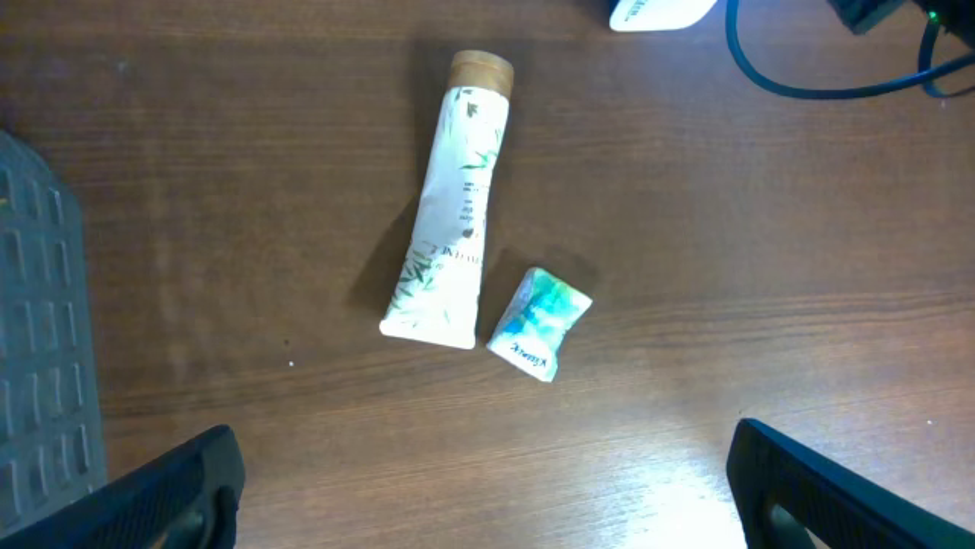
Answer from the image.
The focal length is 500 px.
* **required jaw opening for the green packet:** 4.8 centimetres
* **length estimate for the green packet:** 7.0 centimetres
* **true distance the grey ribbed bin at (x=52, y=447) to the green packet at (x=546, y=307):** 29.9 centimetres
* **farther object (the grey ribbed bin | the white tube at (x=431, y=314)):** The white tube
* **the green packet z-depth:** 36.4 centimetres
